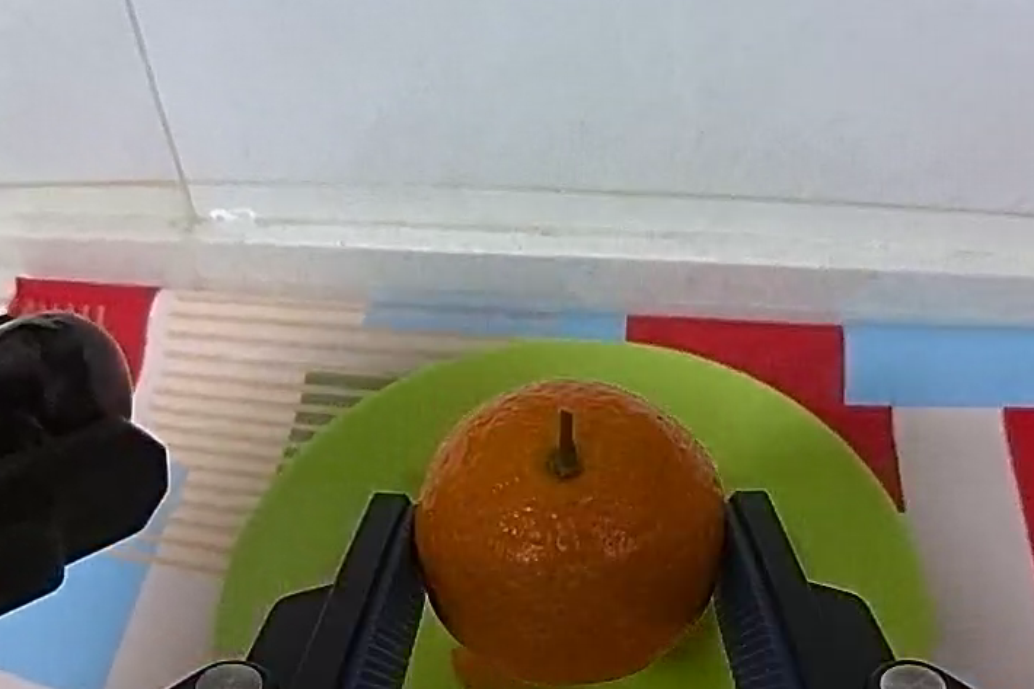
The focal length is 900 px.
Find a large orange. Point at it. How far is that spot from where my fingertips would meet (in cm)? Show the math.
Where the fingertips would meet: pixel (576, 522), depth ~ 12.9 cm
Large orange: pixel (567, 512), depth ~ 10.2 cm
Forward = object depth - fingertip depth = 10.2 - 12.9 = -2.7 cm
Right of the fingertips ~ -0.1 cm
Down from the fingertips ~ -0.9 cm
Total distance = sqrt(forward**2 + right**2 + down**2) = sqrt((-2.7)**2 + (-0.1)**2 + (-0.9)**2) = 2.8 cm
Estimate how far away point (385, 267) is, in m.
0.359
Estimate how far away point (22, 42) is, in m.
0.317
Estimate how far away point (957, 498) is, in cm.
30.2
